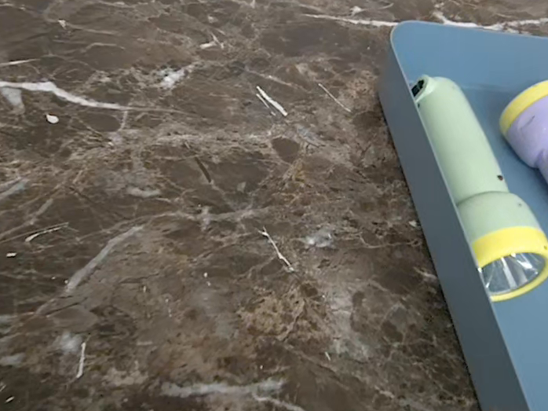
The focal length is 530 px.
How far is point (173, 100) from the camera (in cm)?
29.7
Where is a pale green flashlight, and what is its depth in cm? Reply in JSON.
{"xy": [509, 246], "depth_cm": 23.3}
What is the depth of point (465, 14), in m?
0.44
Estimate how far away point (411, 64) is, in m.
0.35
